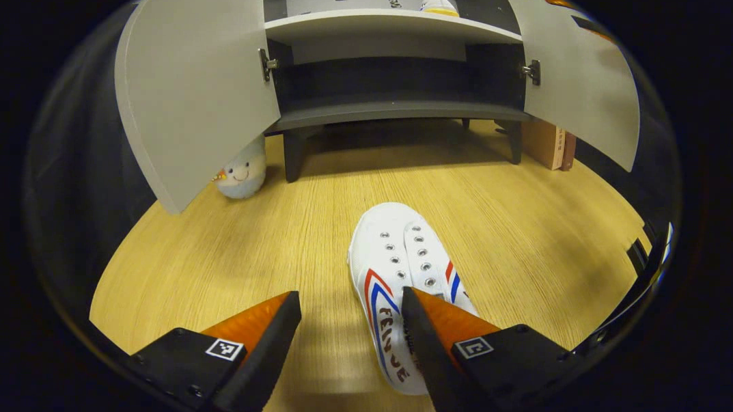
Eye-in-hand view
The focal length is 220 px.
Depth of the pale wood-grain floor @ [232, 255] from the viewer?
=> 9.7 inches
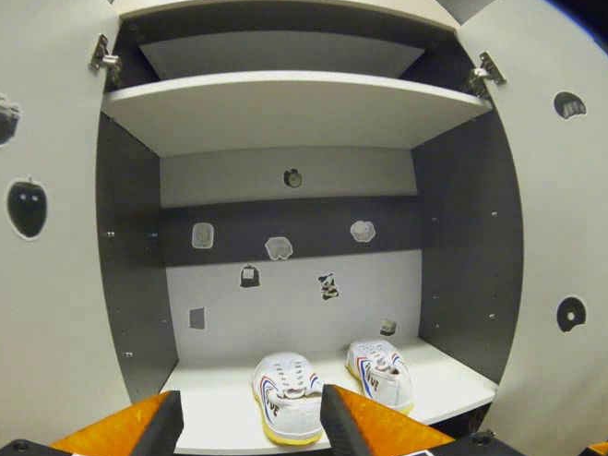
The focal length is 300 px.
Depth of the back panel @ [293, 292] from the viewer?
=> 20.4 inches
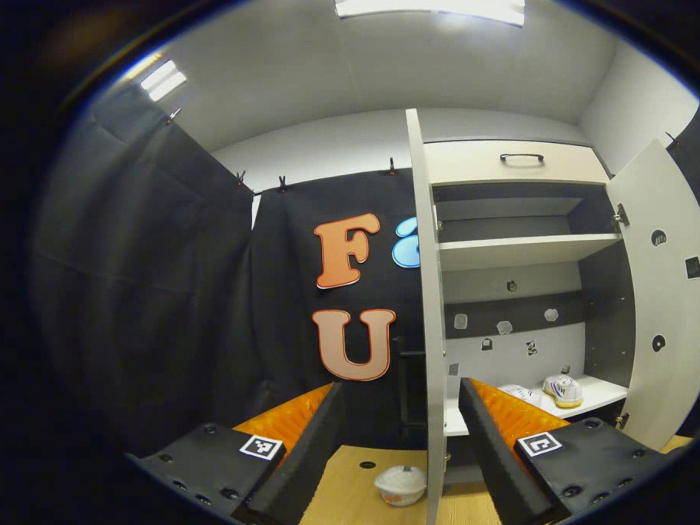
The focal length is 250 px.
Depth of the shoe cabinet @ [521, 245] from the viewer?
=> 17.3 inches
